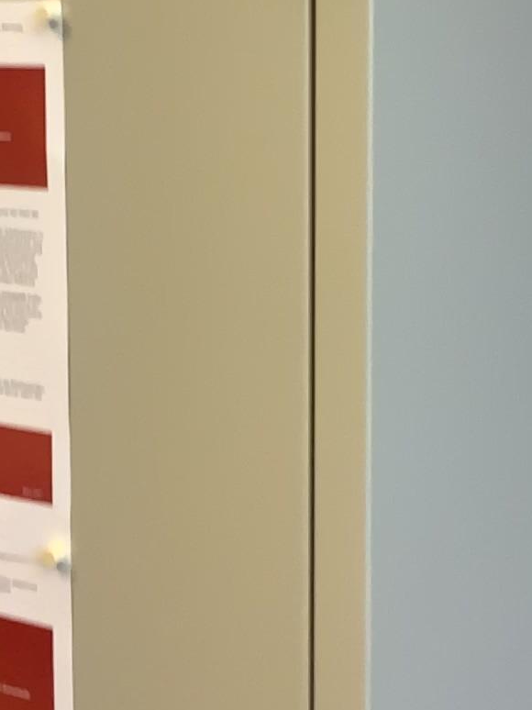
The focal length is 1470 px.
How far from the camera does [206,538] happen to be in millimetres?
742

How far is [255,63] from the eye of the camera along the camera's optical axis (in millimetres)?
672

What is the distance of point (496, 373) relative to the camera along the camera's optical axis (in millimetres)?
800

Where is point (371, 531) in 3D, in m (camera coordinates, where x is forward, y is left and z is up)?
(0.70, -0.05, -0.08)

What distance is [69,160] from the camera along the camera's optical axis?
0.75 meters

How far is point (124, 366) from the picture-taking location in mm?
749

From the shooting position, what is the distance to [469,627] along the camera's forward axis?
80cm

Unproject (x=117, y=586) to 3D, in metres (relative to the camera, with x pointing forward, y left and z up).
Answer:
(0.78, 0.08, -0.12)

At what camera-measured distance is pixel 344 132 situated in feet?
2.14

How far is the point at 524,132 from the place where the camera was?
80cm

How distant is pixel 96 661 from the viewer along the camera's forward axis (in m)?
0.80
